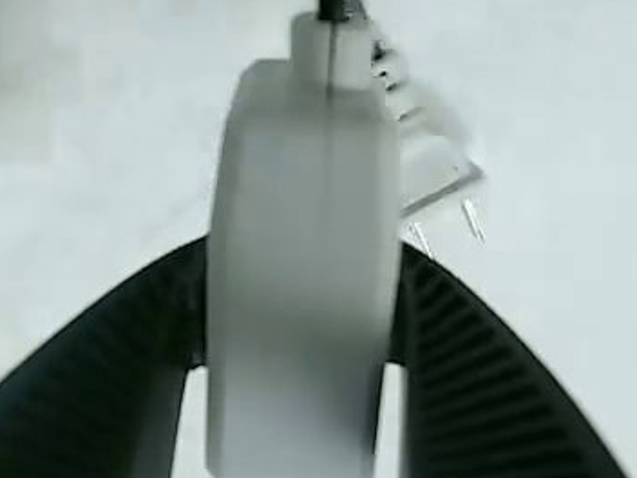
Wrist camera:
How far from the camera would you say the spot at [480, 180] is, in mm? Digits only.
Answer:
205
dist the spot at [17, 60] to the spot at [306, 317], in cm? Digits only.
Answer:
8.0
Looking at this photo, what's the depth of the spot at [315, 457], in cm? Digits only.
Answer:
11.5
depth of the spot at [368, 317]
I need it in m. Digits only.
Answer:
0.110
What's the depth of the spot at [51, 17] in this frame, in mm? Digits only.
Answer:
147
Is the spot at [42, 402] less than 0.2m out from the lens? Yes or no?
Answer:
Yes
